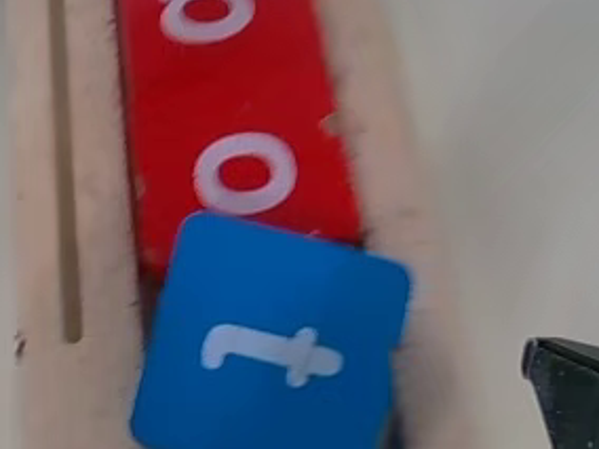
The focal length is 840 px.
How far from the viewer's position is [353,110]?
0.13 meters

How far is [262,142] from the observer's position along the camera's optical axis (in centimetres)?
12.1

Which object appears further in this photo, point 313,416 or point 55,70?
point 55,70

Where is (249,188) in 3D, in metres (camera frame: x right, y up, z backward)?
(-0.007, 0.005, -0.117)

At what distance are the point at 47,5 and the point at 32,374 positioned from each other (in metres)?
0.07

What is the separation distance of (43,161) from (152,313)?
3.4cm

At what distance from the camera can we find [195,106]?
0.12 metres

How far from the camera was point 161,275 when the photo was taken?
0.11 metres

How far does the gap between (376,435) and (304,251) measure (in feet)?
0.08

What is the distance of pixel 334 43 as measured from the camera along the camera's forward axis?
0.453ft

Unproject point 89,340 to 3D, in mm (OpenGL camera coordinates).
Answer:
(-30, -16, -114)

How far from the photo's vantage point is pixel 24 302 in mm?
118

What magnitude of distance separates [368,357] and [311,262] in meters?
0.01

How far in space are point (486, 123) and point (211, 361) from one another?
74 millimetres

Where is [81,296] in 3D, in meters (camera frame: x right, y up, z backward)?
(-0.032, -0.010, -0.118)

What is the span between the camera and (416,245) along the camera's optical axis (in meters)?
0.12

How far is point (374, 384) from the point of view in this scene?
10.3cm

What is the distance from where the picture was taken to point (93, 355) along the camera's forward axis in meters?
0.11

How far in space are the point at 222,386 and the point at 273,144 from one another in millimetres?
38
